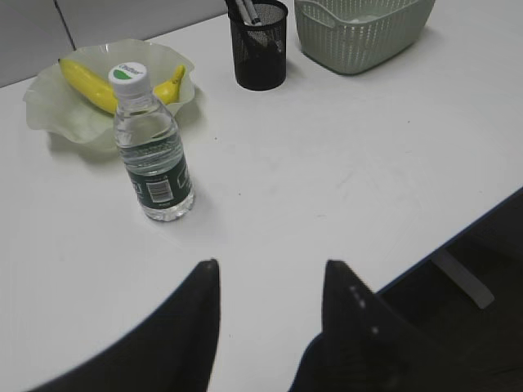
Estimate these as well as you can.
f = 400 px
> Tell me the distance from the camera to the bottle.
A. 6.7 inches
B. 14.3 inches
B
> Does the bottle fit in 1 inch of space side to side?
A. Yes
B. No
B
